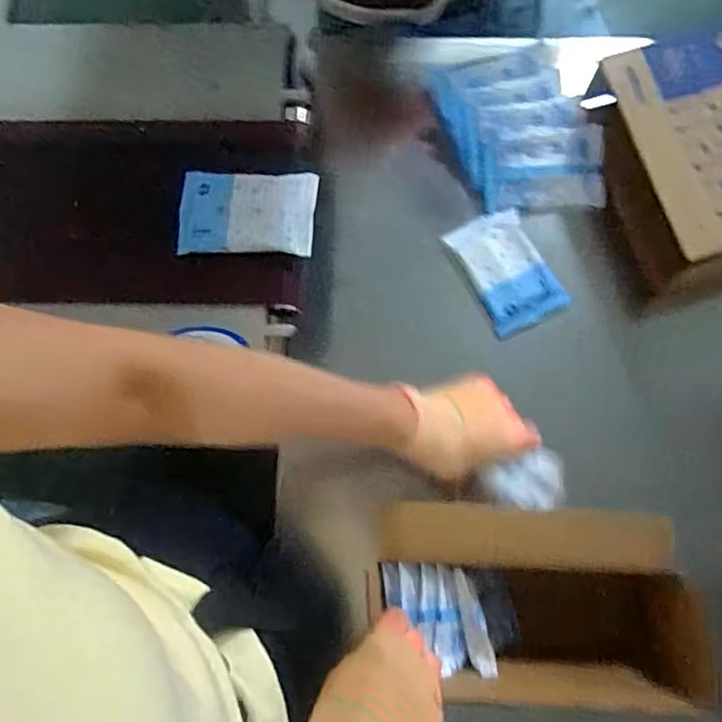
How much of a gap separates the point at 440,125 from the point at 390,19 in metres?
0.201

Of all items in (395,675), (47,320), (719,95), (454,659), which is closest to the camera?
(47,320)

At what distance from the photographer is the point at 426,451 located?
0.479 m

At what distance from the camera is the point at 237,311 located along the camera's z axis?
24.48 inches

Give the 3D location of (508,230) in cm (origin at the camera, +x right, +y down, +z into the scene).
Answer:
(16.5, -14.2, 66.8)

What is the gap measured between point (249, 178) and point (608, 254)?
390mm

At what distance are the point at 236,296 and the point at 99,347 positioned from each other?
268 mm

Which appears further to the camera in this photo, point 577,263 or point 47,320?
point 577,263

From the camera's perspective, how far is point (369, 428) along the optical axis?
46.6 centimetres

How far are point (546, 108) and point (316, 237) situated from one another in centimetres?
30.2

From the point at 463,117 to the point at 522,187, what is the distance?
109 mm

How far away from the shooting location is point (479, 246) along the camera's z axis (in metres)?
0.670

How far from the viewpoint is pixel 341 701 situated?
40.0cm

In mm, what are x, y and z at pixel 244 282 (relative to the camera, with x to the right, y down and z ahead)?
(-109, -76, 622)

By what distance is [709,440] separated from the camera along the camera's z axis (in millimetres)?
724

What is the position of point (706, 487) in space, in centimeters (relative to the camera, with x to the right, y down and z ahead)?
(44.6, 16.3, 74.3)

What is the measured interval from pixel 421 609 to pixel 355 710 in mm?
106

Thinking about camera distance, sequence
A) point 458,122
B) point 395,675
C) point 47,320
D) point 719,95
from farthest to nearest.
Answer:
point 458,122 > point 719,95 > point 395,675 > point 47,320

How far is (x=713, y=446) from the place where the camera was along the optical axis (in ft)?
2.370

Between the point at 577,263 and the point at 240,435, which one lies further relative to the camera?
the point at 577,263

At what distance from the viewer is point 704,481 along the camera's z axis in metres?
0.734

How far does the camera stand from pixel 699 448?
0.731 meters

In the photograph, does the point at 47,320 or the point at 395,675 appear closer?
the point at 47,320
